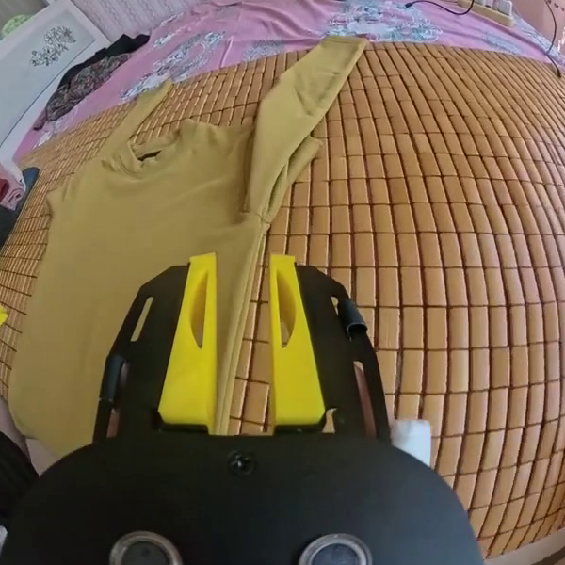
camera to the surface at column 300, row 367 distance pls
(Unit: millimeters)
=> 73 mm.
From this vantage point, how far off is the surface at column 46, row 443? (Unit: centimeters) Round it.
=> 26 cm.
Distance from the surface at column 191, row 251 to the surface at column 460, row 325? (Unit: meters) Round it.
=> 0.30 m.
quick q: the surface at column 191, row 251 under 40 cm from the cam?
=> Yes.
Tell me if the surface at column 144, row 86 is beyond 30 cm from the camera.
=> Yes.
